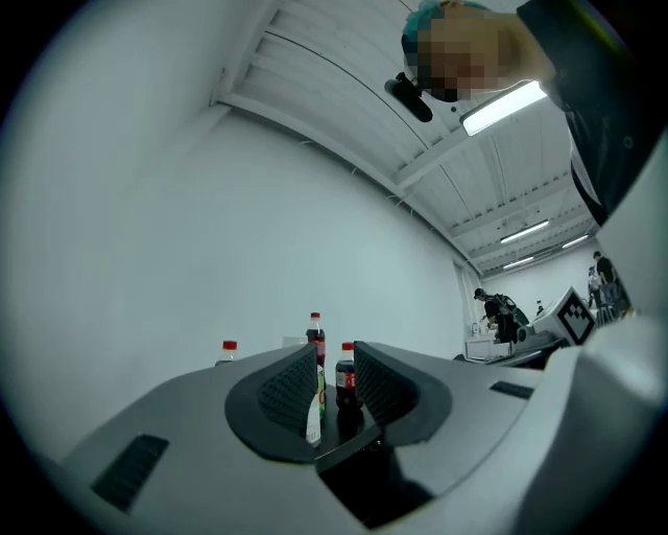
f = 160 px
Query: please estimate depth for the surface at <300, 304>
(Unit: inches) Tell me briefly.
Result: That's 31.8 inches.
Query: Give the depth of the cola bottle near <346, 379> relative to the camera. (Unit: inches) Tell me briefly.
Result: Somewhere near 11.3 inches.
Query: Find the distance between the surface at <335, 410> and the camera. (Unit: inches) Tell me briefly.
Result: I'd say 11.4 inches.
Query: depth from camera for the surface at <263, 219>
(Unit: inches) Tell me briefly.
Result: It's roughly 32.4 inches from the lens.
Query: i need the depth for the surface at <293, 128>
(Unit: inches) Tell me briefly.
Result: That's 41.4 inches.
